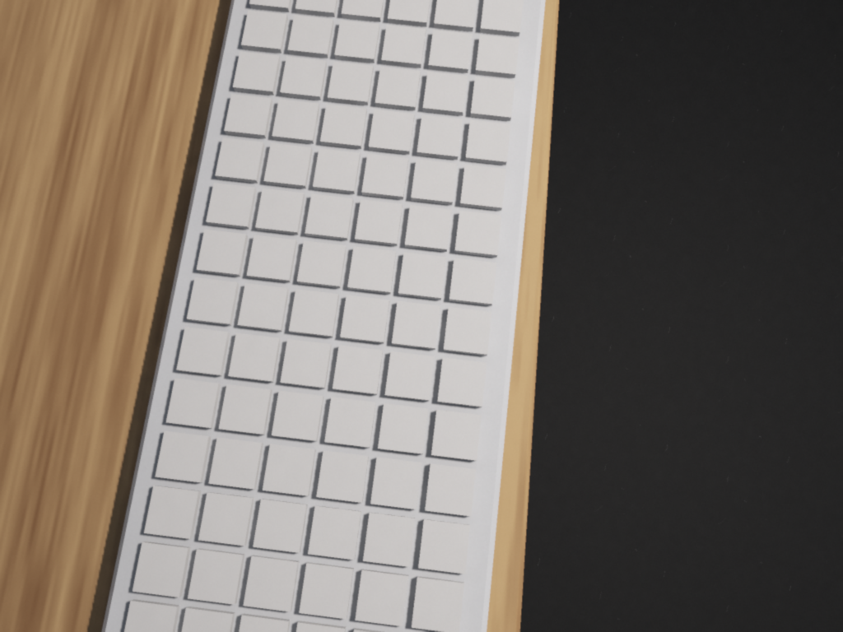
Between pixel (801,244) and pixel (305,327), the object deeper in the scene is pixel (801,244).
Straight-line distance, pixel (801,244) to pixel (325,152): 1093 millimetres.
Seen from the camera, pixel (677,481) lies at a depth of 1065 millimetres.
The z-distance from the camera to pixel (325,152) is 274 millimetres.
